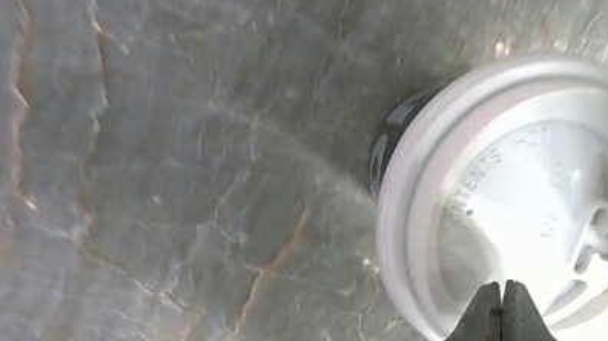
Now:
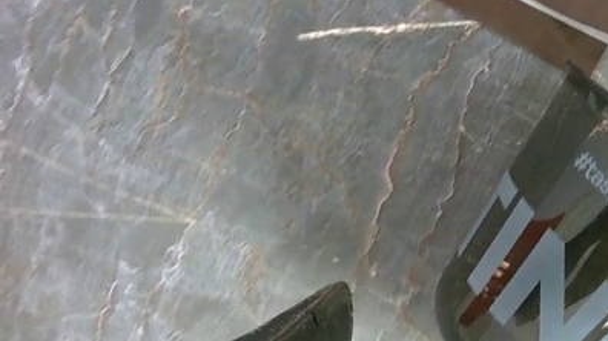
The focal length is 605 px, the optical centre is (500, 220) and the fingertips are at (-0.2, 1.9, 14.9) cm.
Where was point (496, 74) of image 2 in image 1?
out of view
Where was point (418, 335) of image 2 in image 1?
[110, 268]
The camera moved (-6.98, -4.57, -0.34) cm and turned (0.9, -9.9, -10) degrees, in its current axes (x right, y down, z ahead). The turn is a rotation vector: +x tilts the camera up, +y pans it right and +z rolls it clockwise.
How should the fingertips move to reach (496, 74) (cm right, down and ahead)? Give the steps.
In image 1: out of view, so can't triangulate
Depth by eye ≈ 21.4 cm
Right of the camera = (x − centre x) × depth ÷ focal length = (496 − 500) × 21.4 ÷ 605 = -0.1 cm
Down from the camera = (y − centre y) × depth ÷ focal length = (74 − 220) × 21.4 ÷ 605 = -5.2 cm
Offset = (right, down, depth) − fingertips = (-0.1, -5.2, 21.4) − (-0.2, 1.9, 14.9) = (0.1, -7.1, 6.5) cm
Between the fingers? no
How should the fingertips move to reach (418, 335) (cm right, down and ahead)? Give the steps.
In image 1: (110, 268)
Lens distortion: small
Corrected for the turn = (110, 268) rotated by (-0.9, 9.9, 10) degrees = (241, 219)
Parallax in x = 241 − 418 = -177 px
Pixels from centre = 241 − 500 = -259 px
Depth = (focal length × move right − pixels from centre × move ahead) ÷ parallax = (605 × (-6.98) − (-259) × (-0.34)) ÷ (-177) = (-4222.9 − 88.06) ÷ (-177) = -4310.96 ÷ (-177) = 24.4 cm
Right of the camera = (x − centre x) × depth ÷ focal length = (418 − 500) × 24.4 ÷ 605 = -3.3 cm
Down from the camera = (y − centre y) × depth ÷ focal length = (335 − 220) × 24.4 ÷ 605 = 4.6 cm
Offset = (right, down, depth) − fingertips = (-3.3, 4.6, 24.4) − (-0.2, 1.9, 14.9) = (-3.1, 2.7, 9.5) cm
Between the fingers? no
